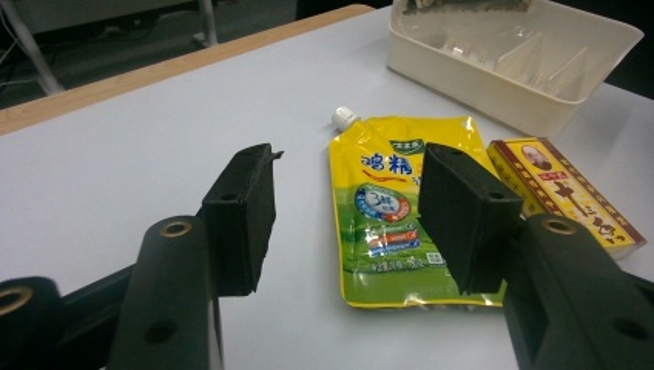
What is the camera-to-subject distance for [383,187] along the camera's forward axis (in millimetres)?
264

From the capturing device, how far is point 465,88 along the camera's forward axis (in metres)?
0.37

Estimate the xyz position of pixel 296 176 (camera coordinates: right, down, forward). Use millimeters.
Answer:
(-25, -8, 284)

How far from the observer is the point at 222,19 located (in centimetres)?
211.0

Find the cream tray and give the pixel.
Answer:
[511, 70]

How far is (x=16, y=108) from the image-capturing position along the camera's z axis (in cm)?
33.5

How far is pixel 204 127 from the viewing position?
318 mm

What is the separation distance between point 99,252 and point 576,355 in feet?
0.83

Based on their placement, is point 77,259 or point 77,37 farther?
point 77,37

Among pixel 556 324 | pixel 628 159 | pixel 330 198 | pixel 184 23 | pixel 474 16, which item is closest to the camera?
pixel 556 324

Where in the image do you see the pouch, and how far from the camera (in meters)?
[394,216], 0.236 meters

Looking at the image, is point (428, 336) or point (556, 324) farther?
point (428, 336)

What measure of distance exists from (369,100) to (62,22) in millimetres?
1571

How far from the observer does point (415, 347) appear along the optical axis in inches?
7.69

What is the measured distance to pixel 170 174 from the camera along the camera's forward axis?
27.2 cm

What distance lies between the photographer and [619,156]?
34.8 cm

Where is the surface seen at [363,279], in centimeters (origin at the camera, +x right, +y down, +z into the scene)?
(2.2, 5.7, 20.2)

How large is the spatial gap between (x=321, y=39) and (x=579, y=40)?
0.32m

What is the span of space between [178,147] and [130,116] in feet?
0.23
